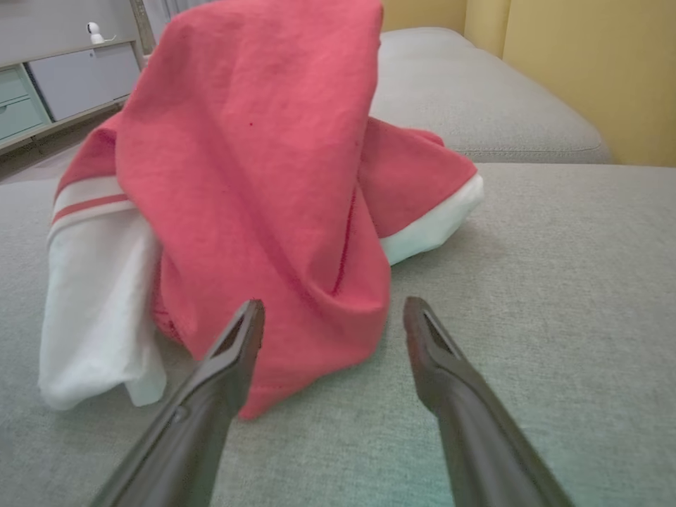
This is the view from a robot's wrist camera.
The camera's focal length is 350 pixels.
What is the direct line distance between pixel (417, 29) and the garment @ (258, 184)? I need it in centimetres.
237.3 centimeters

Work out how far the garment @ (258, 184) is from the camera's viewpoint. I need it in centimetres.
14.2 centimeters

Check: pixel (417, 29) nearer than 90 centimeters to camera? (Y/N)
N

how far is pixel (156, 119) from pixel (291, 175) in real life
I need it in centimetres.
7.0 centimeters

